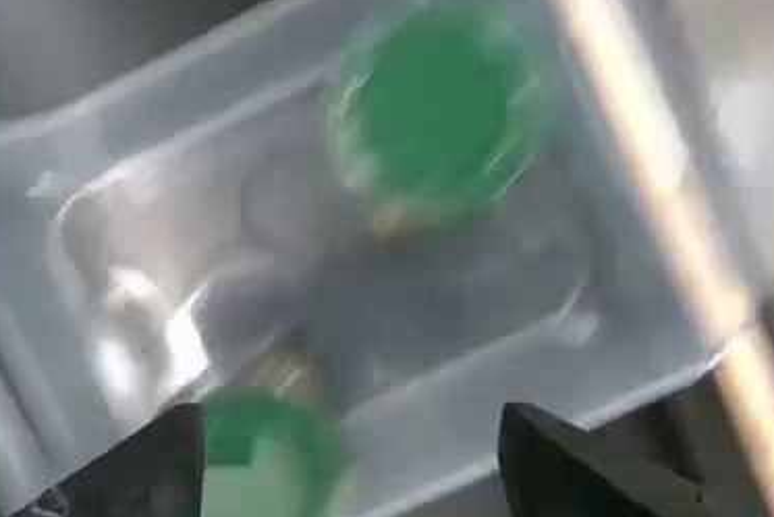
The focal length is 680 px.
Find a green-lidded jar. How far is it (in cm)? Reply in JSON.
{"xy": [438, 111], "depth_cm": 13.3}
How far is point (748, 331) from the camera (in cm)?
24.1
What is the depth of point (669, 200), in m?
0.216
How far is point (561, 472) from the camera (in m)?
0.086
